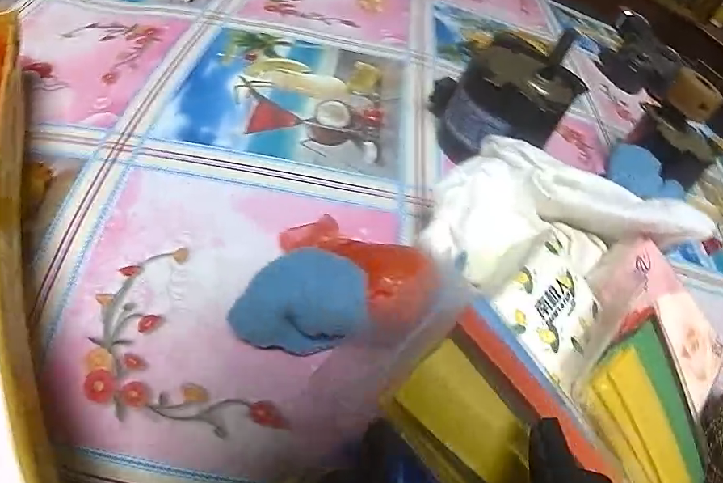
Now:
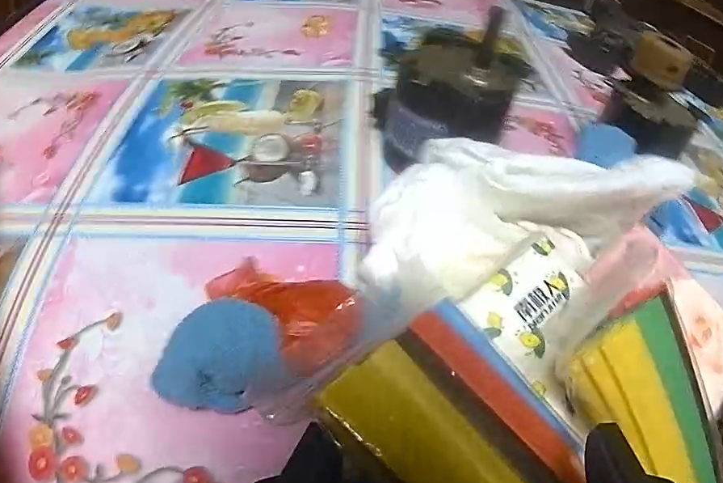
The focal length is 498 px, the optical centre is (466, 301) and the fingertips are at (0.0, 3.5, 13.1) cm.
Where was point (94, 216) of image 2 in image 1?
[158, 150]
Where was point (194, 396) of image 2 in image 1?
[269, 335]
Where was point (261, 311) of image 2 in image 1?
[350, 265]
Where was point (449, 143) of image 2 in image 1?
[509, 143]
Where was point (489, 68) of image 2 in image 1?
[552, 80]
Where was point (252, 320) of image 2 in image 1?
[341, 272]
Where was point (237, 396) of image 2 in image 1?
[315, 340]
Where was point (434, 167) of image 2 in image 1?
[494, 162]
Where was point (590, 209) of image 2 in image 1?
[622, 231]
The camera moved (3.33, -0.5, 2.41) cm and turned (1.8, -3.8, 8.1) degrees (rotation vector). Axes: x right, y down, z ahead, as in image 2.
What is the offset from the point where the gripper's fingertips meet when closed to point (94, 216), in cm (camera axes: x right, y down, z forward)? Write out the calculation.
Same point in image 1: (158, 150)
Lens distortion: too large to triangulate
Estimated depth ≈ 18.1 cm
Right of the camera ≈ -17.3 cm
Down from the camera ≈ -3.9 cm
From the fingertips = (right, down, depth) - fingertips = (-17.3, -3.9, 18.1) - (0.0, 3.5, 13.1) = (-17.3, -7.4, 5.0) cm
Is that point where the fingertips would close? no
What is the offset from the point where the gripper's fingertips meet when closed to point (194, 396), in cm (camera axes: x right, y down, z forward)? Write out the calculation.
Same point in image 1: (269, 335)
Lens distortion: too large to triangulate
Estimated depth ≈ 13.5 cm
Right of the camera ≈ -8.4 cm
Down from the camera ≈ 2.9 cm
From the fingertips = (right, down, depth) - fingertips = (-8.4, 2.9, 13.5) - (0.0, 3.5, 13.1) = (-8.4, -0.6, 0.4) cm
Is that point where the fingertips would close? no
